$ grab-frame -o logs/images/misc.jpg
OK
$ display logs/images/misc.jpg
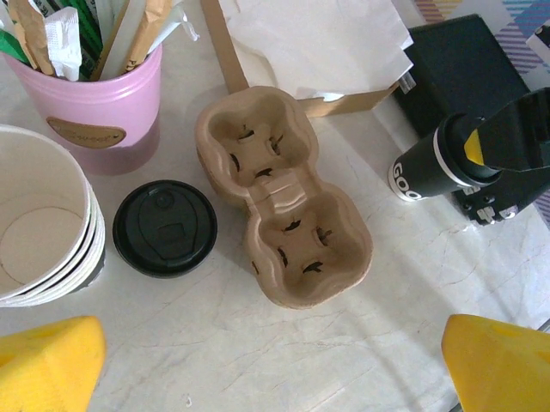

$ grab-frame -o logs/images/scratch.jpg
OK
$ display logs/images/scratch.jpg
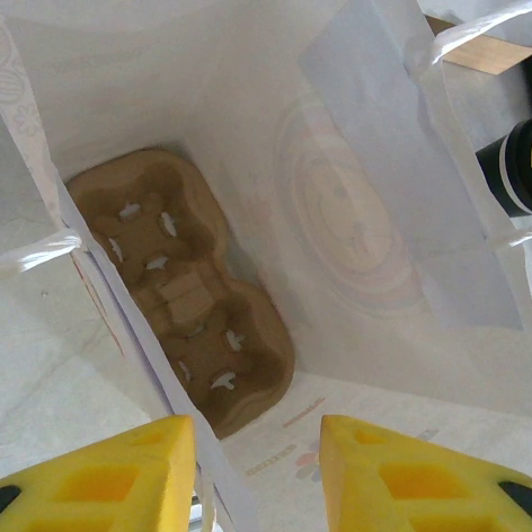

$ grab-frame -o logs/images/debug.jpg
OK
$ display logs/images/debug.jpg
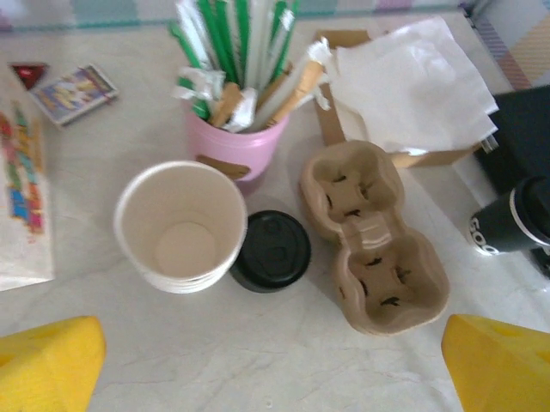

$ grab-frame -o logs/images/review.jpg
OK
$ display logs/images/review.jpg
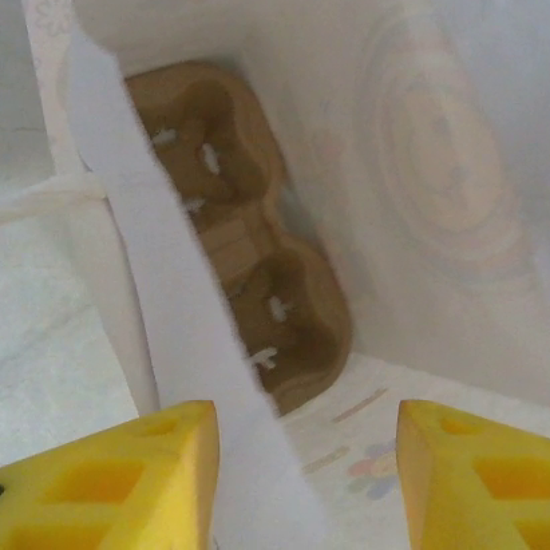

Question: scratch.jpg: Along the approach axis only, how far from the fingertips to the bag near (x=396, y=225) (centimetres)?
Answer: 11.6 cm

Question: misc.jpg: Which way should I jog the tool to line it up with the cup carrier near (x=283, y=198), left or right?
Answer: right

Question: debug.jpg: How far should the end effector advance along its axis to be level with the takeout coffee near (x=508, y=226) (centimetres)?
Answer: 28.8 cm

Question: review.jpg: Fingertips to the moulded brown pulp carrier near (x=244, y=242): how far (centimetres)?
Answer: 24.0 cm

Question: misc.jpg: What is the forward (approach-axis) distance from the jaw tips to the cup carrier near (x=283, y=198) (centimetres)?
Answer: 21.7 cm

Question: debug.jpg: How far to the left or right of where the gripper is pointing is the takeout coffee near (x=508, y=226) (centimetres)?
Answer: right by 29.1 cm

